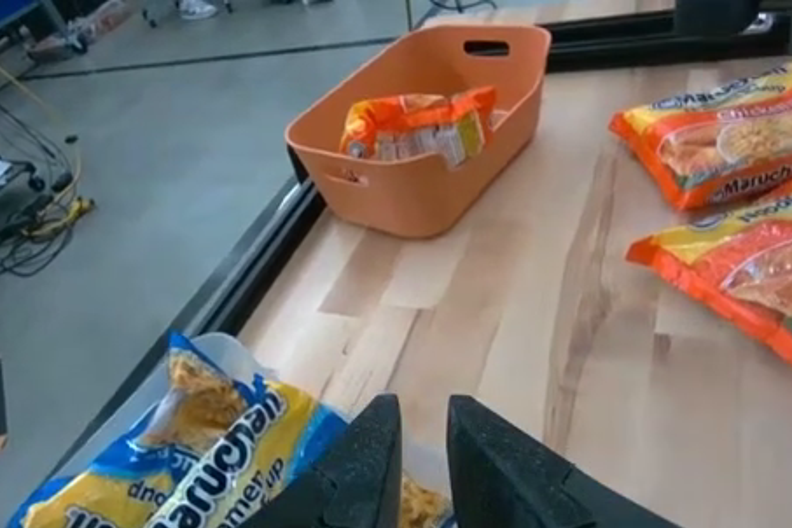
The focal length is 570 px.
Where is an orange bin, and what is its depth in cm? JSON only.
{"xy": [416, 196], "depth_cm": 40.0}
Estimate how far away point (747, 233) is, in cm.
30.0
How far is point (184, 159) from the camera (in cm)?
271.9
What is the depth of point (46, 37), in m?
4.55
